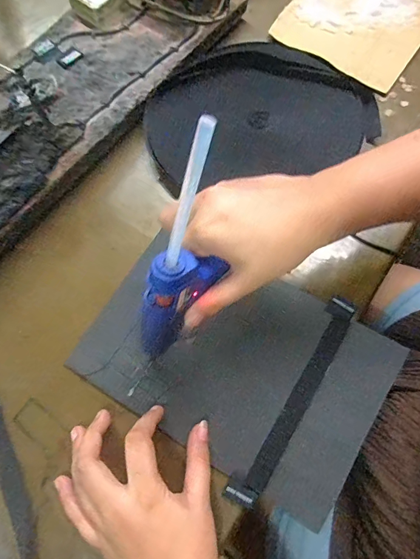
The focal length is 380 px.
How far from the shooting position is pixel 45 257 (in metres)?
0.365

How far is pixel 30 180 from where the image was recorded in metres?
0.360

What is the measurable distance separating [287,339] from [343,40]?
1.204 feet

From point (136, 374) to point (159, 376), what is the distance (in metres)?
0.020

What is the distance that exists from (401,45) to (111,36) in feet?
1.079

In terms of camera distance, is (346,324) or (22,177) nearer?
(346,324)

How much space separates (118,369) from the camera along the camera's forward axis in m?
0.327

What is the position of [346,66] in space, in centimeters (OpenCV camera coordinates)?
(15.5, -24.1, 43.6)

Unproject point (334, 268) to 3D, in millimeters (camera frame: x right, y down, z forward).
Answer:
(114, -10, 345)

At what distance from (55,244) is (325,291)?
255 mm

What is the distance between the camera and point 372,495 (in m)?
0.301

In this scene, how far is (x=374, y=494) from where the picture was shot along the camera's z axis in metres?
0.300

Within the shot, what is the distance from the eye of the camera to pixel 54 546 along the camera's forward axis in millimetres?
283

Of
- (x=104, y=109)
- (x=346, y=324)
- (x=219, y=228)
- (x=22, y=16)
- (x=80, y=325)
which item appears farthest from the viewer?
(x=22, y=16)

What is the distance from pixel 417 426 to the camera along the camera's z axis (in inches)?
11.70

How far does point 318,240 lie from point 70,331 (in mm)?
237

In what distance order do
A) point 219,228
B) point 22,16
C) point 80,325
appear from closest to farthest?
1. point 219,228
2. point 80,325
3. point 22,16

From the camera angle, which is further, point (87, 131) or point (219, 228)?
point (87, 131)

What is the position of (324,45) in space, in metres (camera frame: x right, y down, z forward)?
(0.134, -0.272, 0.450)

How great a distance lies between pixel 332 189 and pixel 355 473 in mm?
240

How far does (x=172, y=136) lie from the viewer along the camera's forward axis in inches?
15.60

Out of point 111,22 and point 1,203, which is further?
point 111,22

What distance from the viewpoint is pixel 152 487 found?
0.258 meters
